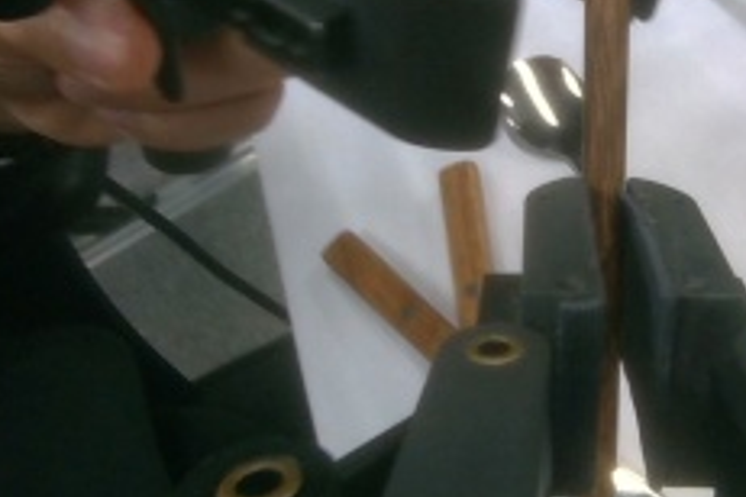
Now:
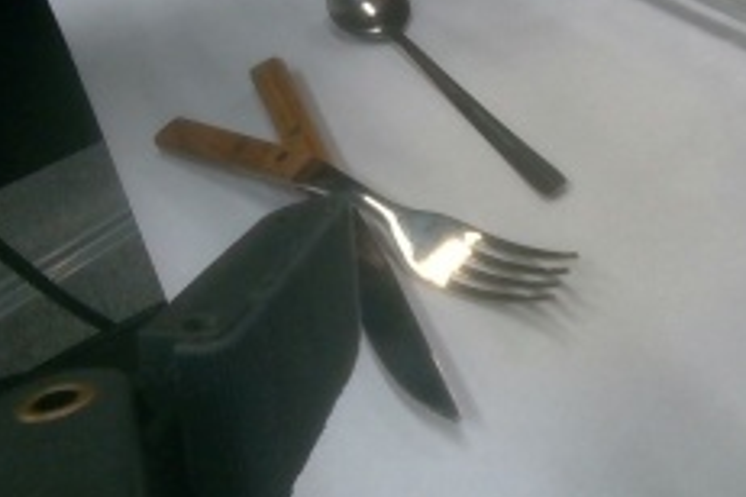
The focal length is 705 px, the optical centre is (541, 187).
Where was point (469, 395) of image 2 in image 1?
out of view
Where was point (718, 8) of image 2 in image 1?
out of view
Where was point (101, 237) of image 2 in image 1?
hidden
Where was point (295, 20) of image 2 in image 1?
hidden
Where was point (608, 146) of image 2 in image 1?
out of view
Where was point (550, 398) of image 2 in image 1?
out of view
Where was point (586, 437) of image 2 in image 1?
out of view
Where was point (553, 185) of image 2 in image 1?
out of view
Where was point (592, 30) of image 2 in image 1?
out of view
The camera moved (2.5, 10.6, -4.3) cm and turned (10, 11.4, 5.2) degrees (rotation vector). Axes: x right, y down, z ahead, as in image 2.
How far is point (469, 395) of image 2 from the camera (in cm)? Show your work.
Match in image 1: out of view, so can't triangulate
Depth by eye ≈ 18.9 cm
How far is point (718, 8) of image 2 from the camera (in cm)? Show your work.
Match in image 1: out of view, so can't triangulate
Depth by eye ≈ 28.7 cm
